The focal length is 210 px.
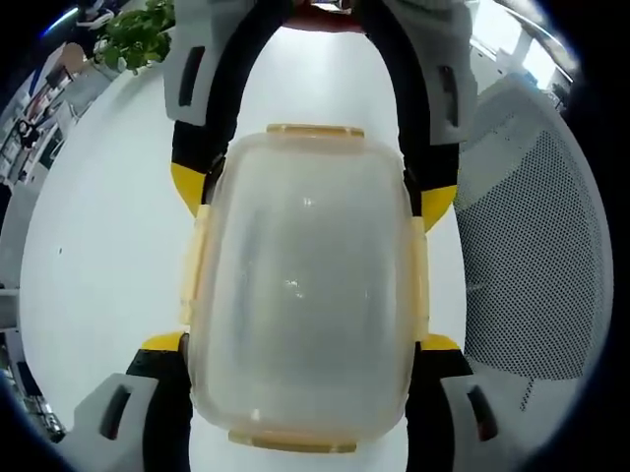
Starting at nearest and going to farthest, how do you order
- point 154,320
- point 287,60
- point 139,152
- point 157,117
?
point 154,320
point 139,152
point 157,117
point 287,60

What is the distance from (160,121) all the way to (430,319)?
439 mm

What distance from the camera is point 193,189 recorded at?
10.2 centimetres

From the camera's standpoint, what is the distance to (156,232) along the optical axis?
0.172 m

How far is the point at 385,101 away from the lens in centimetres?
23.8

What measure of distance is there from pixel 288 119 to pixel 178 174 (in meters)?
0.169

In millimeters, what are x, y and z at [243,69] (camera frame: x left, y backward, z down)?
(30, -68, -77)

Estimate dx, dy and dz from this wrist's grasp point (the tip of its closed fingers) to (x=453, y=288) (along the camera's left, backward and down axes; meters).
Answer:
(-0.135, -0.030, -0.004)

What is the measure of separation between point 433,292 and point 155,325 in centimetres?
25.4

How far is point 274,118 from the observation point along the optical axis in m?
0.218

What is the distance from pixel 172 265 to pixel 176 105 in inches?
5.64

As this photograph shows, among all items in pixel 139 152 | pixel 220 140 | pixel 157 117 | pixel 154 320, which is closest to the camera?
pixel 220 140

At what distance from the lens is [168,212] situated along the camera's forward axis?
0.178 meters

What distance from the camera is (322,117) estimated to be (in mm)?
219

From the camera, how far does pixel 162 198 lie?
185 mm

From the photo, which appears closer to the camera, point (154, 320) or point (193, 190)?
point (193, 190)

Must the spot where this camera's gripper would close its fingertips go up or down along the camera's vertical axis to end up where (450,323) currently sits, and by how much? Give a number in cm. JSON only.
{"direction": "down", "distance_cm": 2.6}

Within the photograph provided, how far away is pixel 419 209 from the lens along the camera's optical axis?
0.103m

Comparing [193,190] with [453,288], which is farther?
[453,288]

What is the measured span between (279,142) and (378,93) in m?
0.201

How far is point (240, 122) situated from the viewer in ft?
0.716

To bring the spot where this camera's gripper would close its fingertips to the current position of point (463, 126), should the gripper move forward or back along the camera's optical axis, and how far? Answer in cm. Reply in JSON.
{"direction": "back", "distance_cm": 6.3}

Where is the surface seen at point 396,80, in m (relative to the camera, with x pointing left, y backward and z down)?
(-0.038, -0.066, -0.070)

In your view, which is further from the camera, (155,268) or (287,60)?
(287,60)

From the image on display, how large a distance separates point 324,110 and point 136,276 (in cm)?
28.6

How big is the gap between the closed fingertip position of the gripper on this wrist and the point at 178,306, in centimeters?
11.5

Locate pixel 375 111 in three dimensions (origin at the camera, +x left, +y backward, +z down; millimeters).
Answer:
(-86, -227, -165)
